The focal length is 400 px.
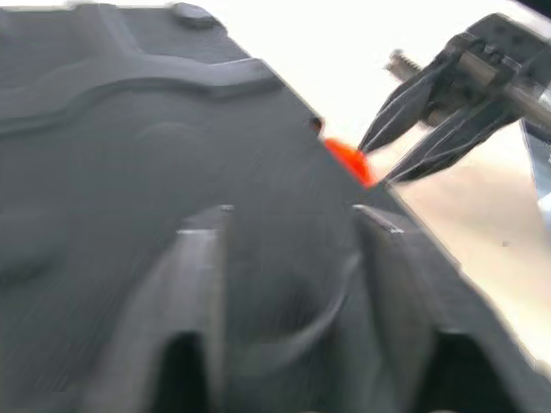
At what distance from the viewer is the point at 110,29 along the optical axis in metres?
0.215

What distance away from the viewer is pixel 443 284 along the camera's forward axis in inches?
2.80

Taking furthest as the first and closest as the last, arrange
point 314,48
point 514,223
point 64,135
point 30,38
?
point 314,48, point 514,223, point 30,38, point 64,135

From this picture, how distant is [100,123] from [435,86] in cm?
16.8

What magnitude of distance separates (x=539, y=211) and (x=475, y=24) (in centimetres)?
13.6

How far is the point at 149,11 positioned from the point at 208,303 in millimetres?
230

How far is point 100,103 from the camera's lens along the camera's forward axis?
0.172 meters

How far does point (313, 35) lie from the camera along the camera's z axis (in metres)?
0.366

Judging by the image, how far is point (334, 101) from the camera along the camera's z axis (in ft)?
0.969

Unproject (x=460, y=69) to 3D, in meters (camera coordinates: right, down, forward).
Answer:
(0.096, -0.071, 0.208)

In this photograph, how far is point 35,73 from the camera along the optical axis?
0.176 meters

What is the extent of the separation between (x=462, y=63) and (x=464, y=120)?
3.2 cm

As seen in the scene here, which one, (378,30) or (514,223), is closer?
(514,223)

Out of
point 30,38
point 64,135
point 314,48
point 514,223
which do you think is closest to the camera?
point 64,135

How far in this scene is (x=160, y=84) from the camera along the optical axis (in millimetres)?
193

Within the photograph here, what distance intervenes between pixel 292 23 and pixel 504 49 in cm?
22.2

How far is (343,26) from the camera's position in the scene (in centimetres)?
39.7

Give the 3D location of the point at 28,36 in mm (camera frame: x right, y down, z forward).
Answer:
(-124, -86, 193)

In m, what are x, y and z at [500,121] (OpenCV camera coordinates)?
(0.112, -0.043, 0.202)

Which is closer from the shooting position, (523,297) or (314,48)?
(523,297)

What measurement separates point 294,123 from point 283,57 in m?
0.139

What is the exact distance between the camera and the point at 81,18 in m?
0.215
